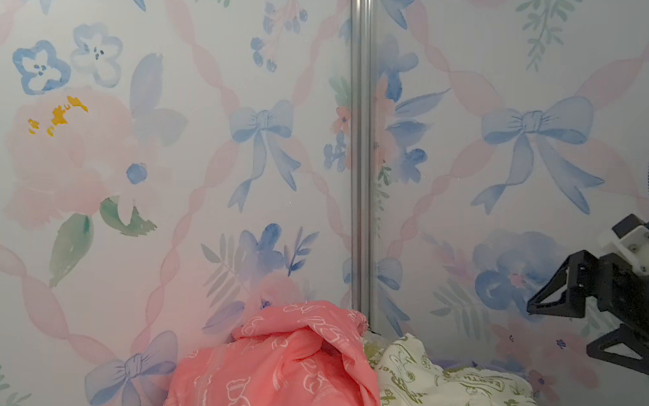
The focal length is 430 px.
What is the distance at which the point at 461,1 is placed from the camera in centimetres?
76.1

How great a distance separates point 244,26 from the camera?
2.196 feet

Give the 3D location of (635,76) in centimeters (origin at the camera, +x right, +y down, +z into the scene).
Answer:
(38.0, -15.2, 64.4)

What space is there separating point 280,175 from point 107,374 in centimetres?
40.4

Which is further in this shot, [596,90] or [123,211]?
[596,90]

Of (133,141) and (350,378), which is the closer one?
(350,378)

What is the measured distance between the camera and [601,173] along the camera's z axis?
2.249ft

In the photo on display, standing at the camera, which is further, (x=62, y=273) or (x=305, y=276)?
(x=305, y=276)

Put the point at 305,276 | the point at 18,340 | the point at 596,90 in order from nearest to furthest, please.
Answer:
the point at 18,340 < the point at 596,90 < the point at 305,276

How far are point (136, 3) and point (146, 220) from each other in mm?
275

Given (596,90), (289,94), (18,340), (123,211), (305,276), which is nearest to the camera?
(18,340)

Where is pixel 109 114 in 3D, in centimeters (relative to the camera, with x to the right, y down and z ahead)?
(-27.8, -10.8, 51.0)

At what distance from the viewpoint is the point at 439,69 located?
80.0cm

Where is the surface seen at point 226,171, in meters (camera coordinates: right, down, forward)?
(-0.159, -0.047, 0.667)

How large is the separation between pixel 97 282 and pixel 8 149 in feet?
0.630

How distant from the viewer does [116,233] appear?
53.1cm

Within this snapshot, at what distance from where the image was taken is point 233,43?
656mm

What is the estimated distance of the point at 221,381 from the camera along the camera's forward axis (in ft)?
1.594

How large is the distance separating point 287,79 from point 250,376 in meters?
0.471

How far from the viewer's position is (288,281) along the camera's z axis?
0.799 metres

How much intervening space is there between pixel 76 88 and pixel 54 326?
27.6 centimetres

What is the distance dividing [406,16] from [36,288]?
0.731m

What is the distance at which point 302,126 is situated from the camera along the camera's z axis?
0.790 metres
